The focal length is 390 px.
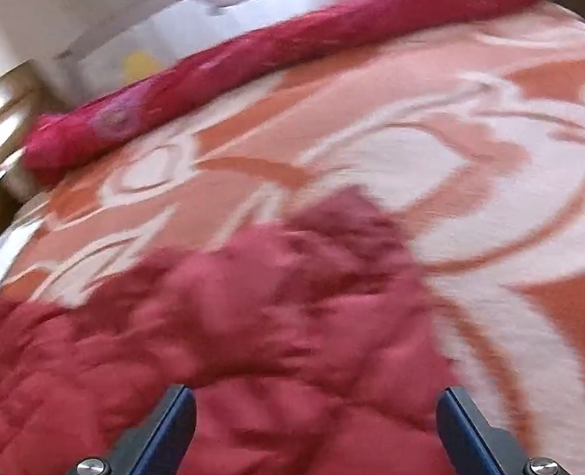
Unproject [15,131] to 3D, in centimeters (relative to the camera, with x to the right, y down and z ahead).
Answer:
(-121.3, -50.9, 133.3)

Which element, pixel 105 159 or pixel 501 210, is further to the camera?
pixel 105 159

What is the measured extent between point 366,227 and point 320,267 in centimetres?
4.7

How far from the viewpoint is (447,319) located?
10.60 inches

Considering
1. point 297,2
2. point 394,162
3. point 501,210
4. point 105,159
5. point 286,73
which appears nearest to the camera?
point 501,210

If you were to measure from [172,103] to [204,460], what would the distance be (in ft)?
3.506

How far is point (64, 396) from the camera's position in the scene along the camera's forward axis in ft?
0.745

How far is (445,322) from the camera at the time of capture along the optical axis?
0.882ft

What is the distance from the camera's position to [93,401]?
0.684 ft

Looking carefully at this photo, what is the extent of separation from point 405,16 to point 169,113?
709mm

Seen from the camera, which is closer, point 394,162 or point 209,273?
point 209,273

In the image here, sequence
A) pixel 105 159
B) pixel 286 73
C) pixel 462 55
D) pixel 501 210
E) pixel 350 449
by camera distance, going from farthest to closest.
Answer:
pixel 105 159 → pixel 286 73 → pixel 462 55 → pixel 501 210 → pixel 350 449

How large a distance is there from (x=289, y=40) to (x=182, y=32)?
801 mm

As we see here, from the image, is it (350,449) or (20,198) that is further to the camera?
(20,198)

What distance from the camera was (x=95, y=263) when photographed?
60.5cm

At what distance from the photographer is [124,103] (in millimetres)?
1101

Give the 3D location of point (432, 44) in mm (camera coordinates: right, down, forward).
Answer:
(305, -445, 751)

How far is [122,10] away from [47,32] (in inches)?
24.81

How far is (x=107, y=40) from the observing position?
1.493m

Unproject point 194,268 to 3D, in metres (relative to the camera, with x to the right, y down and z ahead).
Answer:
(-0.069, 0.020, 0.264)

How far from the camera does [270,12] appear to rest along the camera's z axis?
1.411 meters

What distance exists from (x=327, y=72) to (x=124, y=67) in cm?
125.2

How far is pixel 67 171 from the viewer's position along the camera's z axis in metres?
1.206
